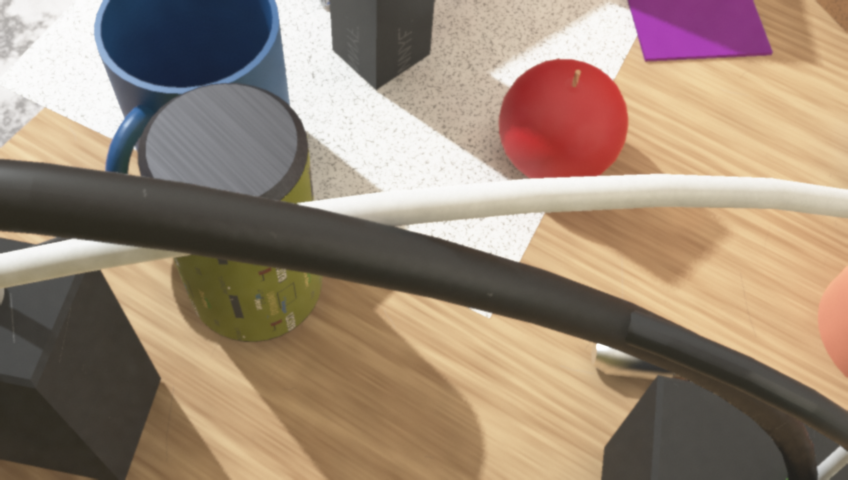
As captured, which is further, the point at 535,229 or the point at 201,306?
the point at 535,229

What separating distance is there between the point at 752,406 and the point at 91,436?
0.256m

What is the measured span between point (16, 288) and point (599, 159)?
27.6 cm

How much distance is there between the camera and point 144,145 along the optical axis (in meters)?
0.352

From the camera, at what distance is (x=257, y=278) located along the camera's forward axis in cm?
38.5

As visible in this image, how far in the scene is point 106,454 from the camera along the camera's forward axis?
0.376 metres

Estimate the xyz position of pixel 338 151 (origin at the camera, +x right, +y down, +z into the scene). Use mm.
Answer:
(-47, -49, 501)

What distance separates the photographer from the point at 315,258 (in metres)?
0.124

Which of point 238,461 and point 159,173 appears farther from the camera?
point 238,461

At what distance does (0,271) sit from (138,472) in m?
0.299

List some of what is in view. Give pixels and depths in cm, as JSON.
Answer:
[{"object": "can", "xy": [244, 160], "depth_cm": 35.0}]

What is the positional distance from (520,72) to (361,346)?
19.6 centimetres

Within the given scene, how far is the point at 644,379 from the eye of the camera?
17.49 inches

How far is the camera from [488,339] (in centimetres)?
45.1

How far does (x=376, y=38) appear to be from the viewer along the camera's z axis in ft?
1.591

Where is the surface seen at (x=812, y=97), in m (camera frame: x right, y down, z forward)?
(0.229, -0.084, 0.537)

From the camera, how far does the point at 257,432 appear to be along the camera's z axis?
1.384ft

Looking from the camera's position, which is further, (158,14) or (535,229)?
(535,229)
